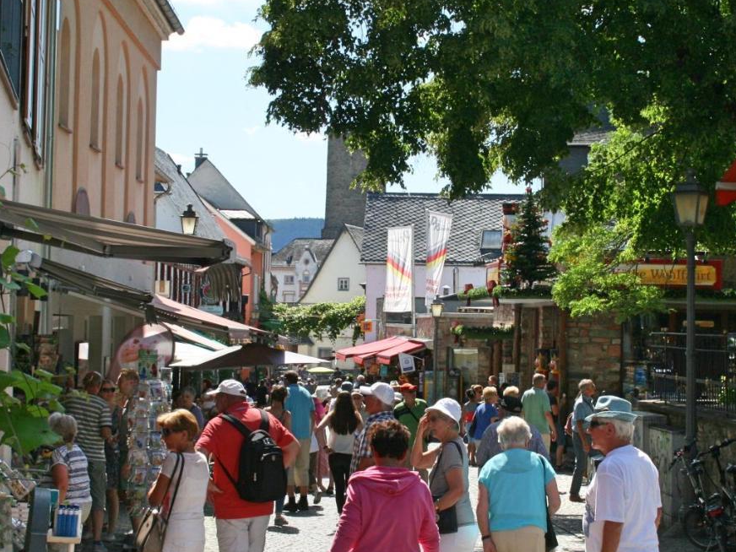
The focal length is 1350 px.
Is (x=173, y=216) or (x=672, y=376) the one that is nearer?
(x=672, y=376)

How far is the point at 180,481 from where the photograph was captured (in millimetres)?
8268

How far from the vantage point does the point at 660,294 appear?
1041 inches

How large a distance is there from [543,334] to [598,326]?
324 centimetres

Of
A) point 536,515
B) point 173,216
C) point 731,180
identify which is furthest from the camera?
point 173,216

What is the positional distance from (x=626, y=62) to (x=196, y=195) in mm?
43754

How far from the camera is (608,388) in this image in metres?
29.4

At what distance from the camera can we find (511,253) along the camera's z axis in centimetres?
3403

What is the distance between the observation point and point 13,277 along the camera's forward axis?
4854mm

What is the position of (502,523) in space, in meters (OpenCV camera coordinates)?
(0.81, 1.49, 8.17)

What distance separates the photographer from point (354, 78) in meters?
17.1

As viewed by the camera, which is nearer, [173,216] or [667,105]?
[667,105]

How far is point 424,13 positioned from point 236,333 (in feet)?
19.4

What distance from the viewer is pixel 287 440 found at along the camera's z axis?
986cm

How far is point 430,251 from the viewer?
37.4m

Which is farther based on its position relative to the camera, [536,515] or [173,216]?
[173,216]

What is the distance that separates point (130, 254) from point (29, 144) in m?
4.67

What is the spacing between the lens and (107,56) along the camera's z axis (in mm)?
20232

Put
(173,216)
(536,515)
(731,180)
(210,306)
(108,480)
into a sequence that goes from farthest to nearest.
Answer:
(173,216) > (210,306) > (731,180) > (108,480) > (536,515)

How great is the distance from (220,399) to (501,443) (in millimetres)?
2091

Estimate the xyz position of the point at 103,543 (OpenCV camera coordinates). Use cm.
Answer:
(-261, 263, 1329)

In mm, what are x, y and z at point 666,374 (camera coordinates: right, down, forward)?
(4059, 1338, 18527)

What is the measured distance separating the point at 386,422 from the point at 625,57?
11.2m
